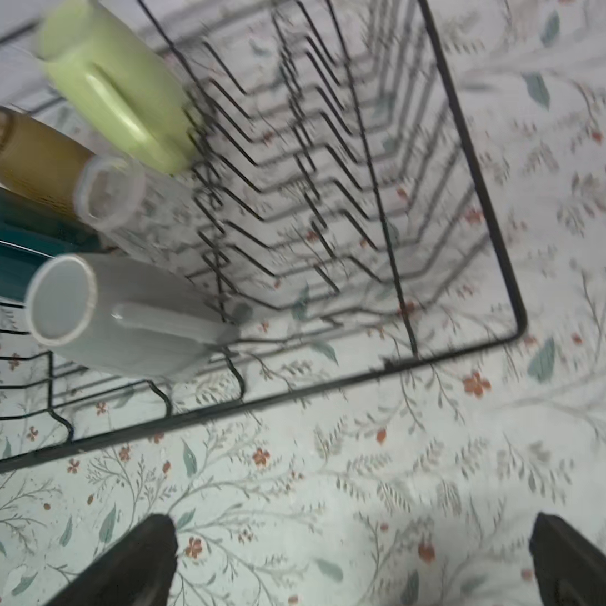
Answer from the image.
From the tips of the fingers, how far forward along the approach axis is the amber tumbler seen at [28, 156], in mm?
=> 280mm.
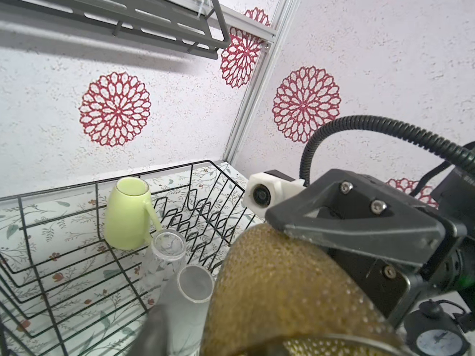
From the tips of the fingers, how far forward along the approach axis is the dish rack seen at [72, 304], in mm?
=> 179mm.
